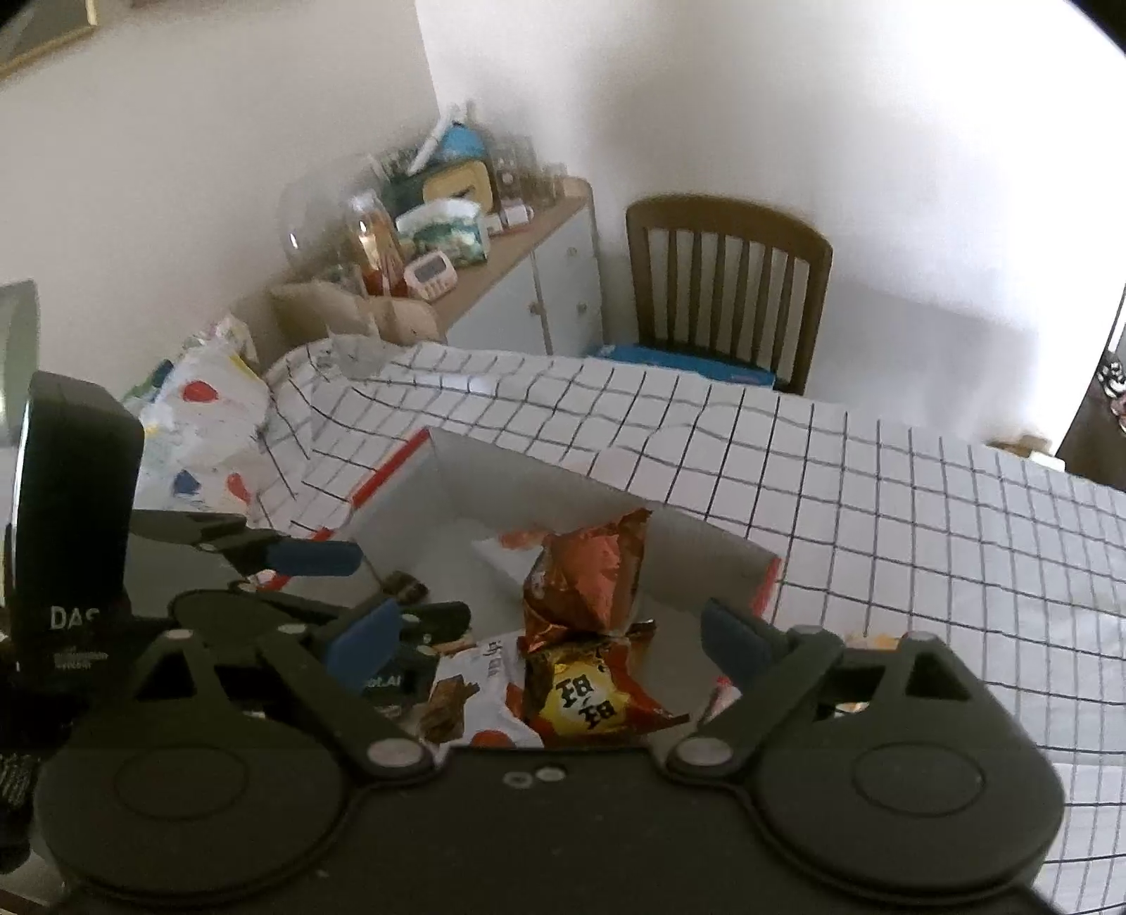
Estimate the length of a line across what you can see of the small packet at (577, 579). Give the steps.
True span ≈ 6.3 cm
Edges: (531, 571), (636, 589)
Span in pixels = √((636 − 531)² + (589 − 571)²) = 107 px
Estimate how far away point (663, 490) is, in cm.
44.7
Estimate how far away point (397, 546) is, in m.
0.398
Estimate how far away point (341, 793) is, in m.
0.047
